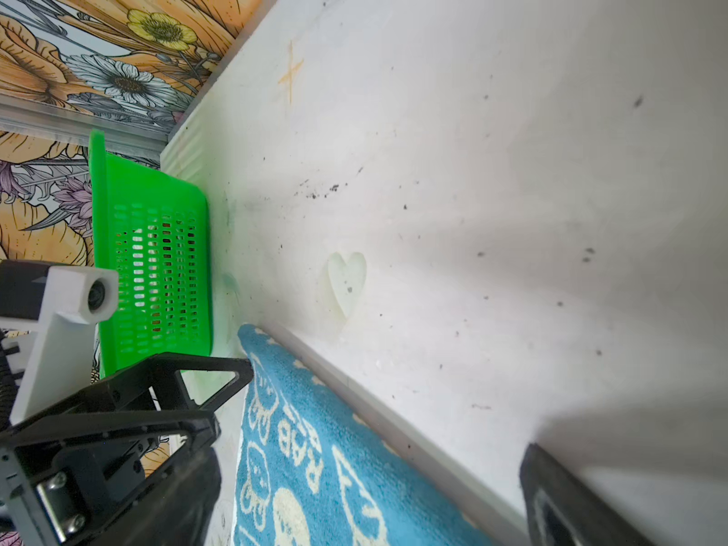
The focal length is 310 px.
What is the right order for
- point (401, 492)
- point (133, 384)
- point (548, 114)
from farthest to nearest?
point (133, 384), point (401, 492), point (548, 114)

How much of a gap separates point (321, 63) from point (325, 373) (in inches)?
6.55

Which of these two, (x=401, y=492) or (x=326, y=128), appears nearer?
(x=401, y=492)

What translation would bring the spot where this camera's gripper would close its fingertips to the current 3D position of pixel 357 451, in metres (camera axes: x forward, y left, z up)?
(0.049, 0.004, -0.024)

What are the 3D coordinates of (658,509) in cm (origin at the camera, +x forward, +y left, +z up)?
(7.0, -7.2, -5.4)

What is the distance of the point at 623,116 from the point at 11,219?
0.783 m

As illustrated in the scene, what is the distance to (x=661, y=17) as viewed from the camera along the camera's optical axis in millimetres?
72

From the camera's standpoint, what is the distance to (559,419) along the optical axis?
8.6 cm

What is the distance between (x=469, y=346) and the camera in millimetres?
108

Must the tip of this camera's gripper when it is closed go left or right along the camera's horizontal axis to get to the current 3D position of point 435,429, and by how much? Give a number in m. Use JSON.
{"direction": "right", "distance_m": 0.028}

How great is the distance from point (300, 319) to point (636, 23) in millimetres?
186

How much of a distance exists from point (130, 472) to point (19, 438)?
0.075 metres

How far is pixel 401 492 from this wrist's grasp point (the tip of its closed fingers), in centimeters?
4.3

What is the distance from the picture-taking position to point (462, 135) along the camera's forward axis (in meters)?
0.110

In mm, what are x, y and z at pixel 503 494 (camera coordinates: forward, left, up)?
(99, -47, -70)

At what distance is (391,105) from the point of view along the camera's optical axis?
0.137 meters

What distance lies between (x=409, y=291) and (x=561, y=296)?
5.7 cm

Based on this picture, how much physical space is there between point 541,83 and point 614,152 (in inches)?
1.15

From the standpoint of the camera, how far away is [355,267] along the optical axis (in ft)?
0.516

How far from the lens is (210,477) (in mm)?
87

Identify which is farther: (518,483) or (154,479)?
(154,479)

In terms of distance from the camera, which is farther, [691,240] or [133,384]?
[133,384]

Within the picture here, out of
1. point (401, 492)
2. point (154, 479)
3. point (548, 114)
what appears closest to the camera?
point (548, 114)

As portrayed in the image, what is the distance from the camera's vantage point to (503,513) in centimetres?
9.9

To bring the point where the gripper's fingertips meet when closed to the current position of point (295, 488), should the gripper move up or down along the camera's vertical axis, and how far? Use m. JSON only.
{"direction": "down", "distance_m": 0.075}

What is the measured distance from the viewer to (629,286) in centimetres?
7.5

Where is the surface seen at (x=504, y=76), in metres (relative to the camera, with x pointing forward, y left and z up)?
(0.099, -0.045, 0.058)
